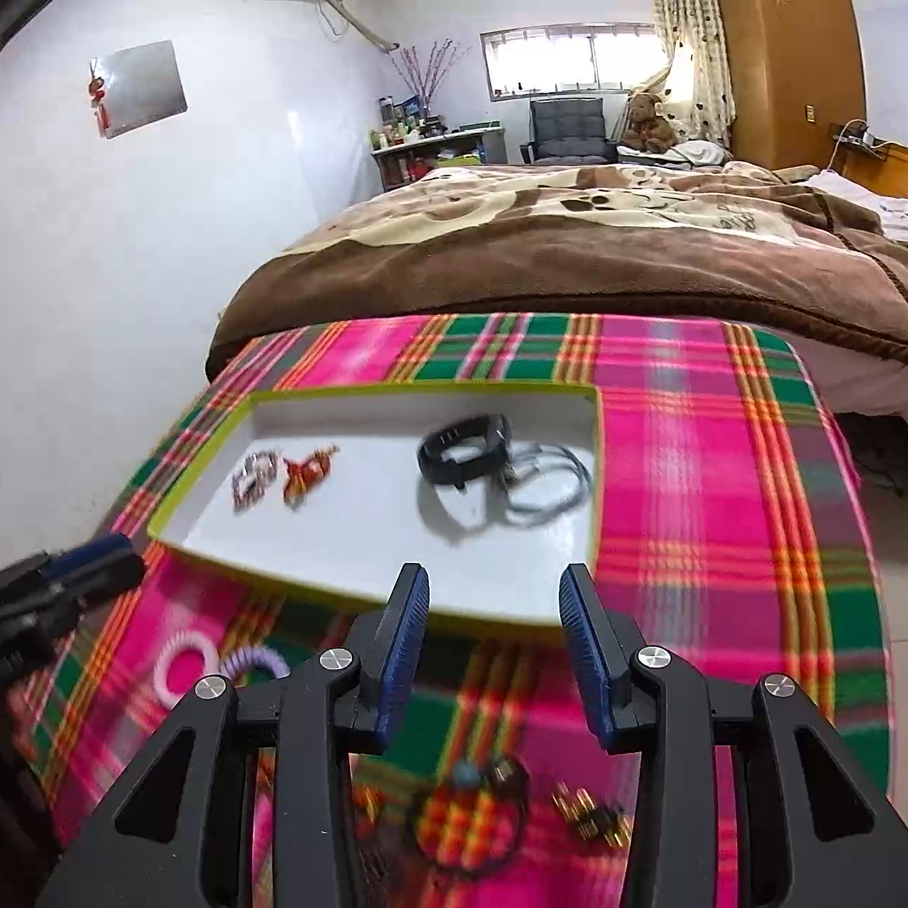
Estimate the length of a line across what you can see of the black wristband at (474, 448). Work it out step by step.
Real span: about 5.2 cm
Edge pixels: (421, 473), (509, 432)
Apparent span = sqrt((509 - 421)^2 + (473 - 432)^2) = 97 px
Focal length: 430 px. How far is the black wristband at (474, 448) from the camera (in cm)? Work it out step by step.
Depth = focal length * real span / apparent span = 430 * 5.2 / 97 = 23.1 cm
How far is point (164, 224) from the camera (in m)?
1.02
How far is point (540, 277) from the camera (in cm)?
64.8
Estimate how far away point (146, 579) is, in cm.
23.5
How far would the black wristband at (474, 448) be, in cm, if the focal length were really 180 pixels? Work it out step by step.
Depth = focal length * real span / apparent span = 180 * 5.2 / 97 = 9.6 cm
